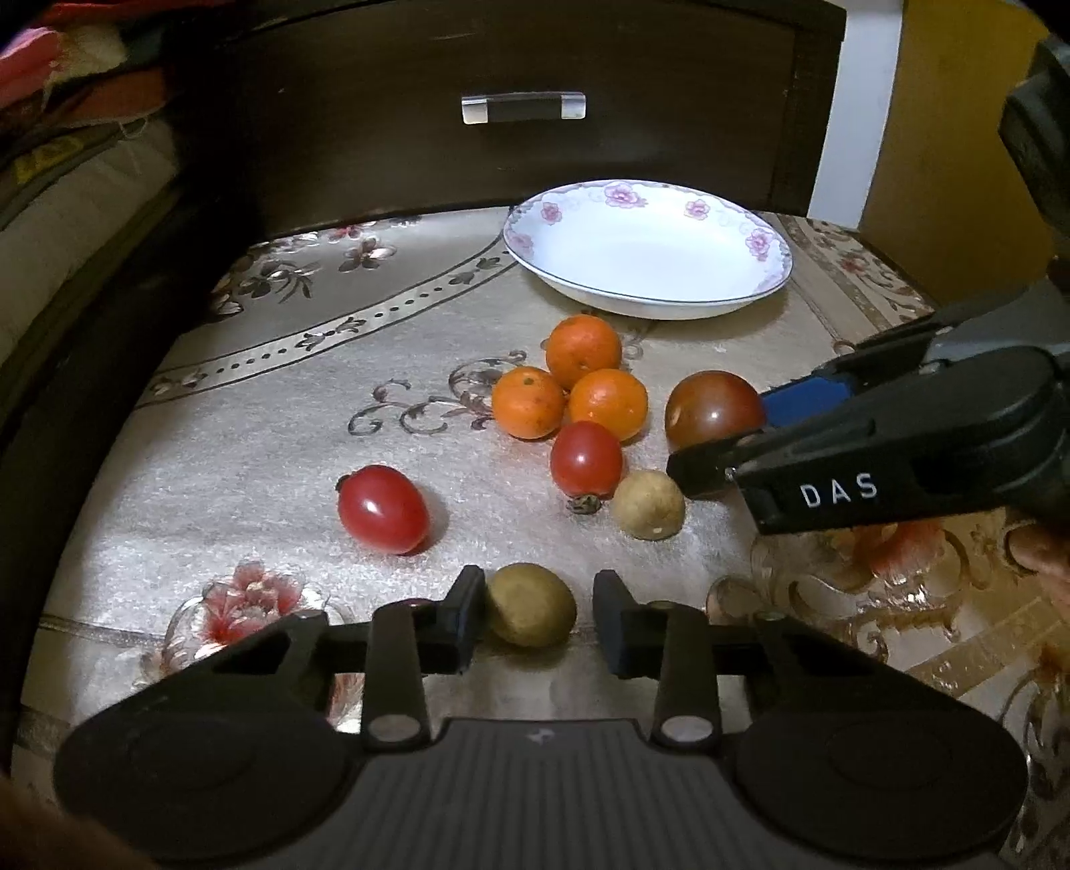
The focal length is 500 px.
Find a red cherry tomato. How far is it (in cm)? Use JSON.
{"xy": [585, 459], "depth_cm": 17.5}
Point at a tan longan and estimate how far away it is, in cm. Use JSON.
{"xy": [531, 604], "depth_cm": 13.9}
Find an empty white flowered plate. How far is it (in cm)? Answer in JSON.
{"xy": [763, 243], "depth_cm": 28.0}
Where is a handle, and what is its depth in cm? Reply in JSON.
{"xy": [523, 108], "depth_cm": 28.5}
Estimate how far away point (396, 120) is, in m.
0.292
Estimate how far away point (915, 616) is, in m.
0.144
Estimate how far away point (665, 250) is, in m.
0.309
